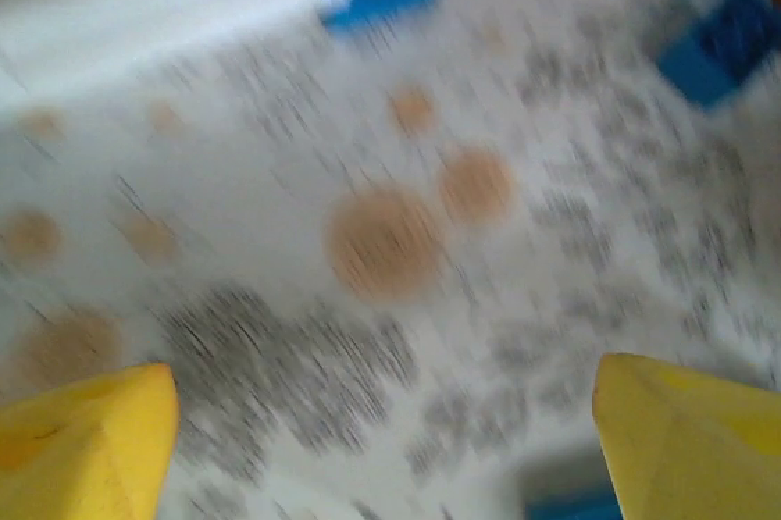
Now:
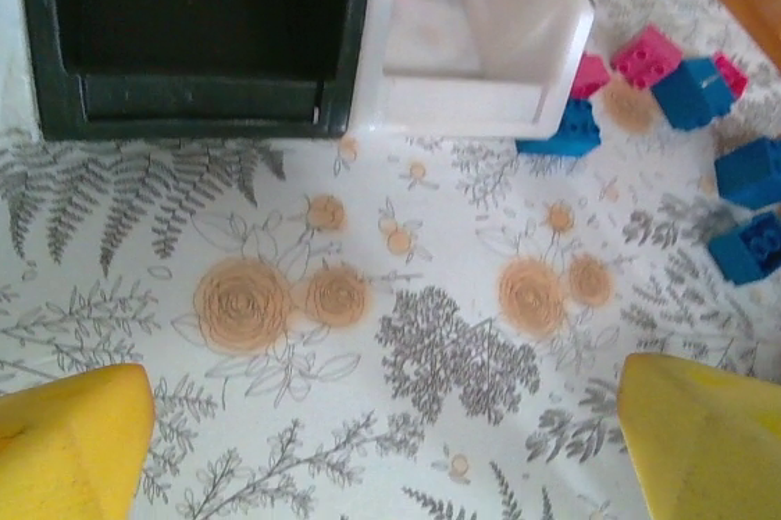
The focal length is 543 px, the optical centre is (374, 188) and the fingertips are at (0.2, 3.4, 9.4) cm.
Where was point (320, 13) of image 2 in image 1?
out of view
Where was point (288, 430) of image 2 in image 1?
out of view
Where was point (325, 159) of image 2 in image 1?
[3, 156]
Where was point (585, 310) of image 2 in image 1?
[474, 231]
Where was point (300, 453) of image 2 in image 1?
out of view
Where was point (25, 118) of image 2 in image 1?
out of view
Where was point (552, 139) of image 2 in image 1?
out of view
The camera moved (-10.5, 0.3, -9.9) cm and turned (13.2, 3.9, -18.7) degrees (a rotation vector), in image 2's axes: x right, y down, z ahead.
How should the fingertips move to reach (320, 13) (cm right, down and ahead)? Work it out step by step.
In image 1: out of view, so can't triangulate
Depth ≈ 24.0 cm
Right of the camera = (x - centre x) × depth / focal length = (320 - 374) × 24.0 / 543 = -2.4 cm
Down from the camera = (y - centre y) × depth / focal length = (13 - 188) × 24.0 / 543 = -7.7 cm
From the fingertips = (right, down, depth) - fingertips = (-2.4, -7.7, 24.0) - (0.2, 3.4, 9.4) = (-2.6, -11.1, 14.6) cm
If I closed now, would that point be between the fingertips? no
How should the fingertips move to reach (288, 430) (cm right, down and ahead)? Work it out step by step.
In image 1: out of view, so can't triangulate
Depth ≈ 21.5 cm
Right of the camera = (x - centre x) × depth / focal length = (288 - 374) × 21.5 / 543 = -3.4 cm
Down from the camera = (y - centre y) × depth / focal length = (430 - 188) × 21.5 / 543 = 9.6 cm
From the fingertips = (right, down, depth) - fingertips = (-3.4, 9.6, 21.5) - (0.2, 3.4, 9.4) = (-3.6, 6.2, 12.1) cm
If I closed now, would that point be between the fingertips? no
